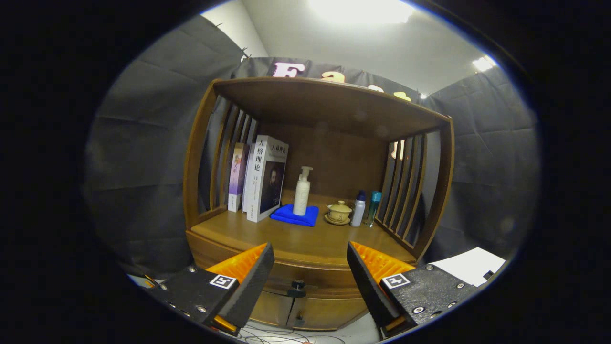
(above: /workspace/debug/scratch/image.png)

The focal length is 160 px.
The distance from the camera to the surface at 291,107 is 371 millimetres.
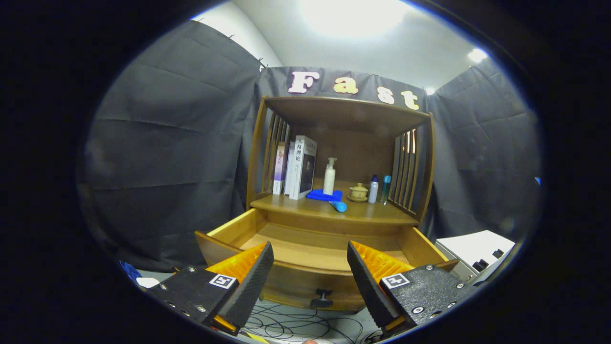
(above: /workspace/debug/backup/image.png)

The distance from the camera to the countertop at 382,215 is 434 millimetres.
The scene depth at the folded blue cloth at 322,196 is 598 millimetres.
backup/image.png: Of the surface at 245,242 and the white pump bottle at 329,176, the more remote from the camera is the white pump bottle at 329,176.
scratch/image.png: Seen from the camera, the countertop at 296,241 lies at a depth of 329 millimetres.
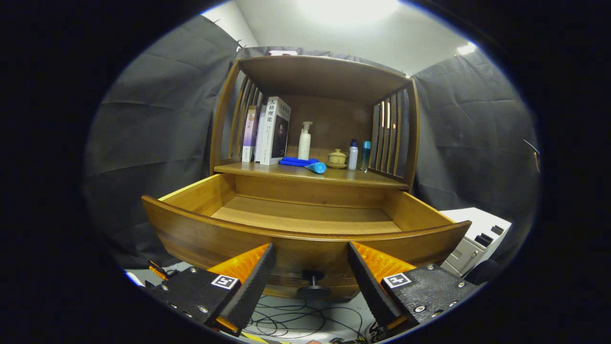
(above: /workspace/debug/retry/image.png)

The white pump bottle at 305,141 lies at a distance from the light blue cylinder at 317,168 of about 208 millimetres.
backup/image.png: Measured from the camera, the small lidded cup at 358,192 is 599 millimetres away.
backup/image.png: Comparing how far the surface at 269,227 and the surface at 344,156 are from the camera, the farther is the surface at 344,156.
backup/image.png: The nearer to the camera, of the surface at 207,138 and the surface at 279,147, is the surface at 279,147.
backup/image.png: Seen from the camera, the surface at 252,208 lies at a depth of 440 millimetres.
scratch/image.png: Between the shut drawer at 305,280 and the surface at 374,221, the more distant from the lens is the surface at 374,221.
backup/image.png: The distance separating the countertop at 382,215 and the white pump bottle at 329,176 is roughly 282 millimetres.
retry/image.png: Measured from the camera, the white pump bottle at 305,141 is 563 millimetres away.
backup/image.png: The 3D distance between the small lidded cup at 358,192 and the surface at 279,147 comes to 369 millimetres.
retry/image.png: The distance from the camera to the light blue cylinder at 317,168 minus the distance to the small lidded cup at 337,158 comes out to -158 millimetres.
